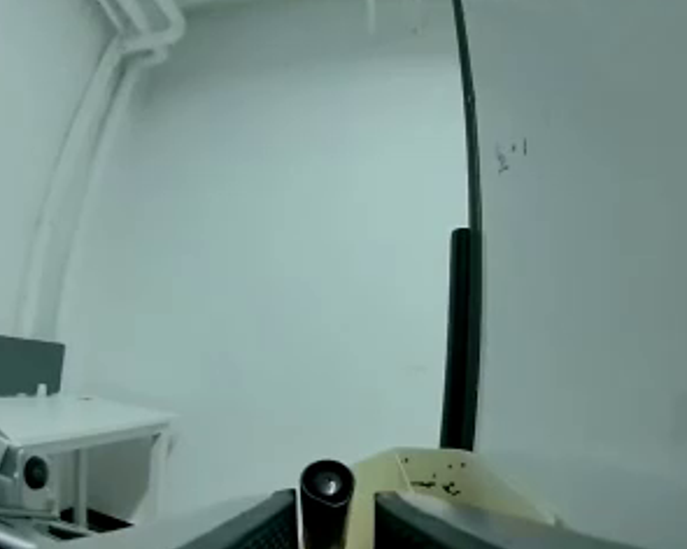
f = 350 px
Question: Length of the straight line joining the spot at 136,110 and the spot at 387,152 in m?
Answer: 1.7

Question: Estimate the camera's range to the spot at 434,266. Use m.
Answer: 1.6

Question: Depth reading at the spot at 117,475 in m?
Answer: 1.5

